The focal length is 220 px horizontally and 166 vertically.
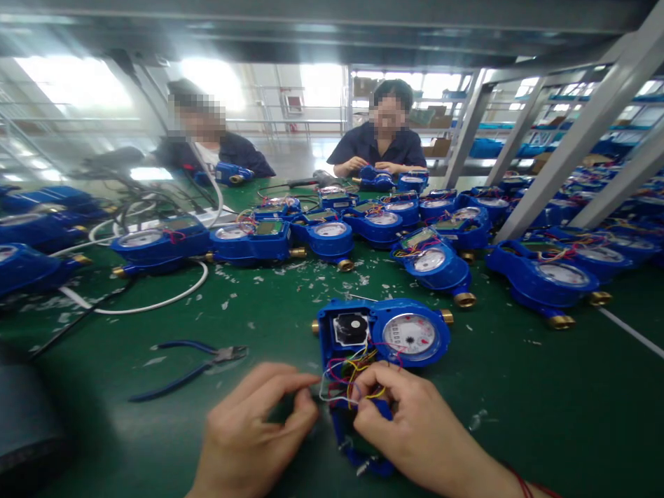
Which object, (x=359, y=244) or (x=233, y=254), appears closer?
(x=233, y=254)

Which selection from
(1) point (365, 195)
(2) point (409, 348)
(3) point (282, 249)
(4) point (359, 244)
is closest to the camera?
(2) point (409, 348)

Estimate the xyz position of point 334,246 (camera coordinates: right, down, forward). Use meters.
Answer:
(0.007, -0.007, 0.416)

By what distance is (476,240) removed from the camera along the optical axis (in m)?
0.406

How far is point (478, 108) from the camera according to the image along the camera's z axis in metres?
0.495

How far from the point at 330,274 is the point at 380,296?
0.382 feet

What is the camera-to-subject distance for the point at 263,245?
1.369 feet

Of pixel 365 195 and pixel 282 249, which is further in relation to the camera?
pixel 365 195

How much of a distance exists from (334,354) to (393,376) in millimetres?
85

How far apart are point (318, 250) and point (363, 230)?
121 mm

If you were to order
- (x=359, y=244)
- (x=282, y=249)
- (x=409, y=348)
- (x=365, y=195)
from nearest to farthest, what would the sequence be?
1. (x=409, y=348)
2. (x=282, y=249)
3. (x=359, y=244)
4. (x=365, y=195)

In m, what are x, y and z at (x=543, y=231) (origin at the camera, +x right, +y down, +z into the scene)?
(0.429, -0.049, 0.393)

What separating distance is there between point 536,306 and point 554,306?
2.2cm

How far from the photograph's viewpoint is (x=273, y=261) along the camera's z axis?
0.498 metres

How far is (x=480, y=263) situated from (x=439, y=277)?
0.190m

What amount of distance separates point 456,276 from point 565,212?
442 millimetres

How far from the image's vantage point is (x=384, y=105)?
866 millimetres

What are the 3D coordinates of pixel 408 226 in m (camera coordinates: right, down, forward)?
(0.188, -0.074, 0.513)

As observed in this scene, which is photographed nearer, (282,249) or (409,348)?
(409,348)

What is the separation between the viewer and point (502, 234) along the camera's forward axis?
426 mm

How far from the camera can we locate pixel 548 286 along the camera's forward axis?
0.273 metres

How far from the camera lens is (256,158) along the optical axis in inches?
46.41

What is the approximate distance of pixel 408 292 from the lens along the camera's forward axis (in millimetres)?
389
